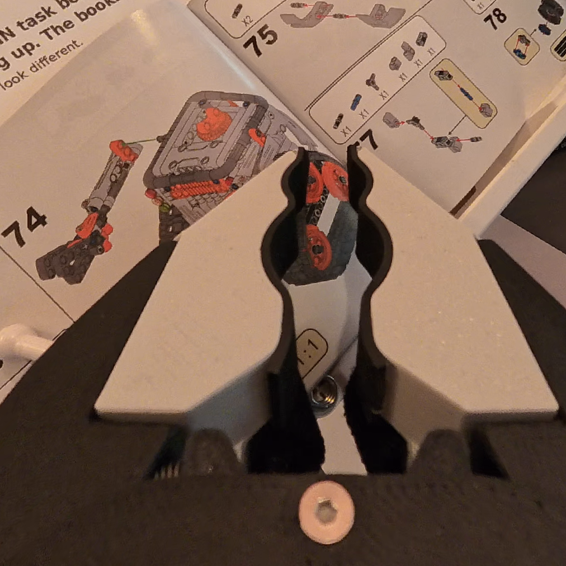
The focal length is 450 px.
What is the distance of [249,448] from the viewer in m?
0.16

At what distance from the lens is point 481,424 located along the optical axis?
6.4 centimetres

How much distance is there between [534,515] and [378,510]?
0.02 metres

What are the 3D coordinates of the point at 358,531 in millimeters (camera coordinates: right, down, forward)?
(9, 26, 53)

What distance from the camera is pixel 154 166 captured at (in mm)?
141

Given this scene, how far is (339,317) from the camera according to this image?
14.4 centimetres

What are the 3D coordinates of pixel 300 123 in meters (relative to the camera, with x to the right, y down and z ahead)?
(0.007, -0.059, 0.158)

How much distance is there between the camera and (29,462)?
66 mm

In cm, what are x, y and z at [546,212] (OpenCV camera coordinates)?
(21.6, -5.8, 34.3)

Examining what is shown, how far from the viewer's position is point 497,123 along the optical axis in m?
0.17

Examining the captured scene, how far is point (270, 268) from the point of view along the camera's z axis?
0.09 m

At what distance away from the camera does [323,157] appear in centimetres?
15.3

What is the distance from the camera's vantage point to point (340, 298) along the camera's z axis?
0.14m
